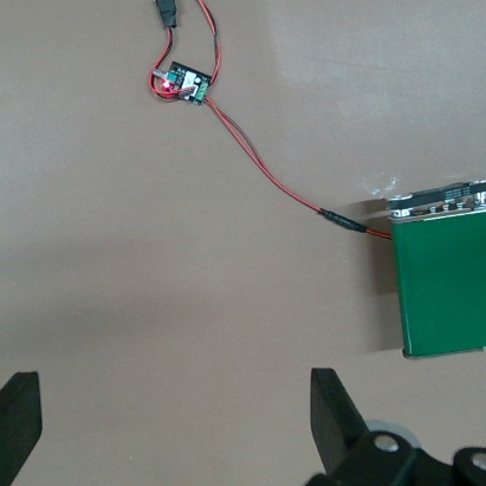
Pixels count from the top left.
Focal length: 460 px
(1) What's the minimum gripper opening that fits around the small circuit board located at (183, 78)? Tell me briefly.
Solution: Somewhere near 3.2 cm.
(2) What does the small circuit board located at (183, 78) measure lengthwise? Tell me briefly.
Solution: I'd say 5.1 cm.
(3) How much distance separates the camera from the small circuit board located at (183, 78)? Tell me briefly.
Solution: 52.3 cm, roughly.
